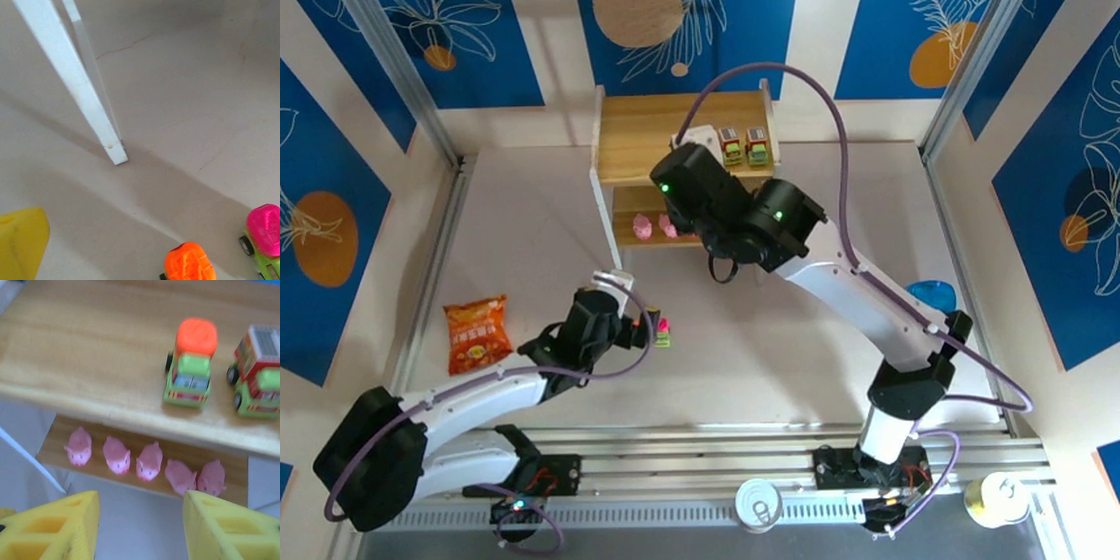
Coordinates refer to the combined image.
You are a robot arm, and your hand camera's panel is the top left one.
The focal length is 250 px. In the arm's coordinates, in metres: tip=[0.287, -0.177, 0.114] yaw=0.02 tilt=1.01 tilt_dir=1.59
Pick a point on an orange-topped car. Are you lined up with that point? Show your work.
Orange-topped car: at (189, 264)
Spot straight below the gripper: (175, 244)
Offset right in the image ≈ 0.008 m
Offset up in the image ≈ -0.011 m
Image right, in the arm's axes = (cos(yaw), sin(yaw)) = (cos(0.02), sin(0.02)) = (1.000, 0.020)
Image up, in the arm's axes = (-sin(yaw), cos(yaw)) = (-0.020, 1.000)
Move = offset right × image right + offset up × image up = 0.008 × (1.000, 0.020) + (-0.011) × (-0.020, 1.000) = (0.008, -0.011) m
Target = tip + move = (0.287, -0.177) + (0.008, -0.011) = (0.295, -0.188) m
Distance to move = √(0.008² + (-0.011)²) = 0.014 m
Lined up (within 0.02 m)? 0.014 < 0.02, so yes
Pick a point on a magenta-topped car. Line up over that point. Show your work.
Magenta-topped car: at (272, 231)
Spot straight below the gripper: (175, 244)
Offset right in the image ≈ 0.058 m
Offset up in the image ≈ 0.006 m
Image right, in the arm's axes = (cos(yaw), sin(yaw)) = (cos(0.02), sin(0.02)) = (1.000, 0.020)
Image up, in the arm's axes = (-sin(yaw), cos(yaw)) = (-0.020, 1.000)
Move = offset right × image right + offset up × image up = 0.058 × (1.000, 0.020) + 0.006 × (-0.020, 1.000) = (0.058, 0.007) m
Target = tip + move = (0.287, -0.177) + (0.058, 0.007) = (0.345, -0.170) m
Distance to move = √(0.058² + 0.007²) = 0.058 m
Lined up before the move (within 0.02 m)? 0.058 ≥ 0.02, so no
